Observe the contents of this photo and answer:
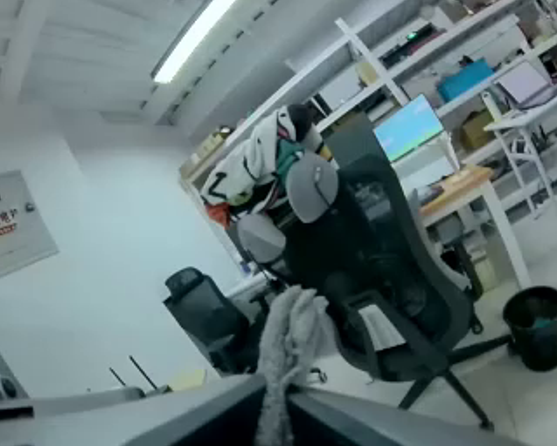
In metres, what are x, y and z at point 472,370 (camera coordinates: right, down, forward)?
(0.882, 0.654, 0.926)

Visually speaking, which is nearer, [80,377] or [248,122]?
[80,377]

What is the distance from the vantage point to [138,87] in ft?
7.887

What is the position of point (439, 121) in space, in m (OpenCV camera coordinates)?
(0.852, -0.551, 1.235)

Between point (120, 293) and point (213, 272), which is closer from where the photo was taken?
point (120, 293)

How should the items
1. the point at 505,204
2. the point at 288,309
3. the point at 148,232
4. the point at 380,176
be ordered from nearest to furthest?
1. the point at 288,309
2. the point at 380,176
3. the point at 505,204
4. the point at 148,232

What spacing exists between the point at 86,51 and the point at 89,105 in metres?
0.641

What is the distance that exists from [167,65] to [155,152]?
1.062 metres

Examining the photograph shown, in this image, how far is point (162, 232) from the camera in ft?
6.971

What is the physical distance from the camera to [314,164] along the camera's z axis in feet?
1.808

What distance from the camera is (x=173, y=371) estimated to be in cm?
134.3

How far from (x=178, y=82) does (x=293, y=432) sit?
3145mm

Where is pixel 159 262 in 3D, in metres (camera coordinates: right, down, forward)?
(-0.907, 0.292, 1.883)

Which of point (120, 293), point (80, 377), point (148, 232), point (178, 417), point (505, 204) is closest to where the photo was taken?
point (178, 417)

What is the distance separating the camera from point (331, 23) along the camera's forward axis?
255.8 cm

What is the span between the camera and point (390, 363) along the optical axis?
74.1 centimetres

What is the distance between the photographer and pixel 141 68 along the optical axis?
7.191 ft

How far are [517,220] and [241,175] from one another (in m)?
2.149

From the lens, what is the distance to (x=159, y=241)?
80.13 inches

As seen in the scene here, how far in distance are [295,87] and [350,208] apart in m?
1.822

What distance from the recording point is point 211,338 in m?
1.687

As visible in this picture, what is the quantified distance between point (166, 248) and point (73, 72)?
1.664m

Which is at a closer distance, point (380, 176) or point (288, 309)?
point (288, 309)
